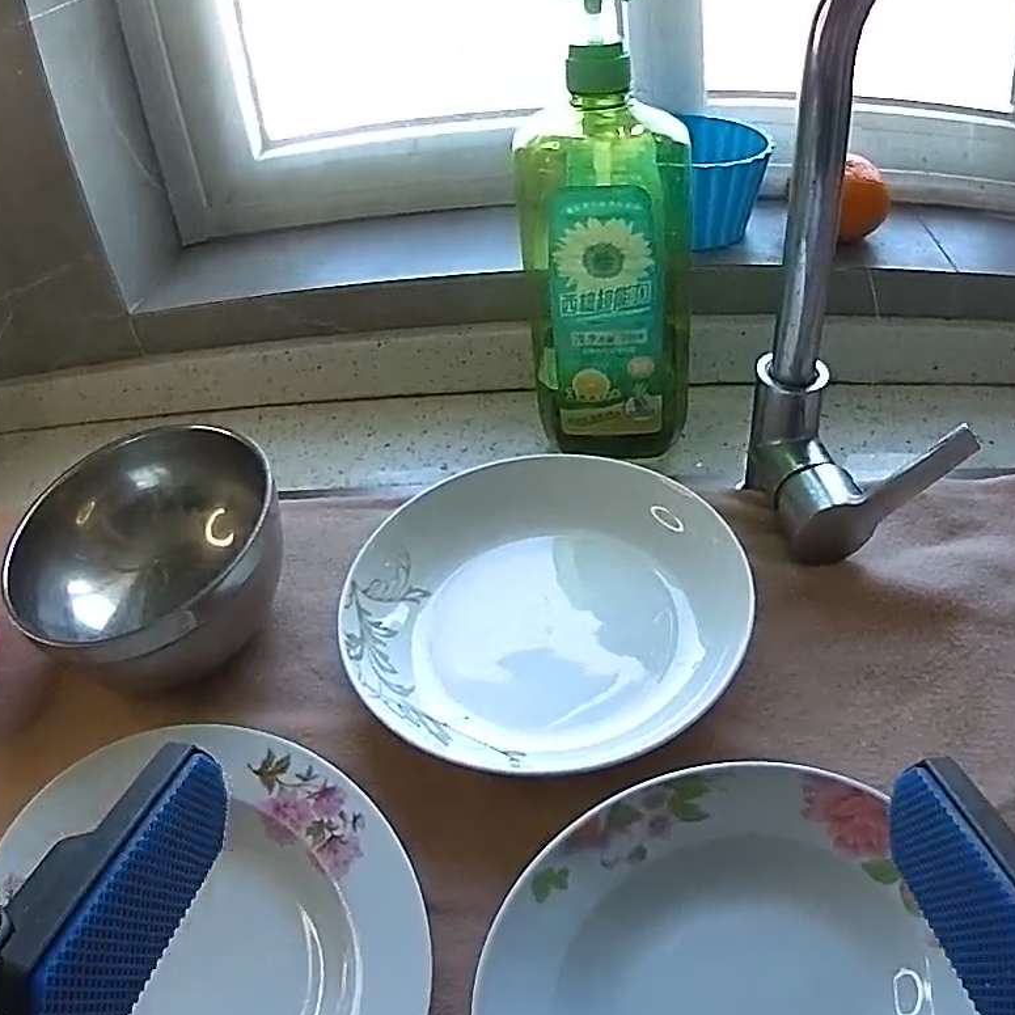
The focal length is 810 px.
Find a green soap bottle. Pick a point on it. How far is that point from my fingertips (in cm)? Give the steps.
Where the fingertips would meet: at (558, 749), depth: about 12.9 cm
Green soap bottle: at (601, 163), depth: about 36.3 cm
Ahead = object depth - fingertip depth = 36.3 - 12.9 = 23.4 cm
Right of the fingertips: about 2.3 cm
Down from the fingertips: about -21.2 cm
Total distance = sqrt(ahead^2 + right^2 + down^2) = sqrt(23.4^2 + 2.3^2 + (-21.2)^2) = 31.7 cm
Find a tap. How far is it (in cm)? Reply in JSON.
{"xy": [827, 517], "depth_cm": 35.6}
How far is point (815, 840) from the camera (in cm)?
26.7
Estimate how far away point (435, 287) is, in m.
0.514
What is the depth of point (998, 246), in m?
0.507
